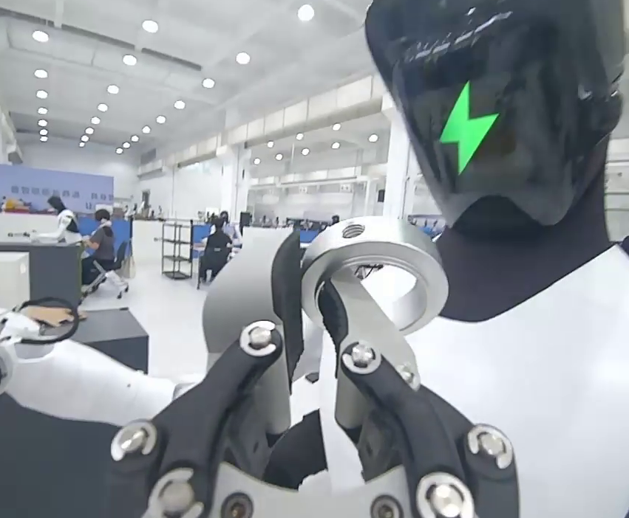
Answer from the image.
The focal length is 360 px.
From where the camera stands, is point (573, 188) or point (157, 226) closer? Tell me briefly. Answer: Should be point (573, 188).
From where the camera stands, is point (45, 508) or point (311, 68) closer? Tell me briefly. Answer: Should be point (45, 508).
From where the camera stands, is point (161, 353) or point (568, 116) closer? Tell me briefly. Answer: Should be point (568, 116).
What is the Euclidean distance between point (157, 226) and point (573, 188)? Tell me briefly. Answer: 6719 millimetres or so.
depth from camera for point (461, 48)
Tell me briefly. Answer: Point (461, 48) sits about 226 millimetres away.
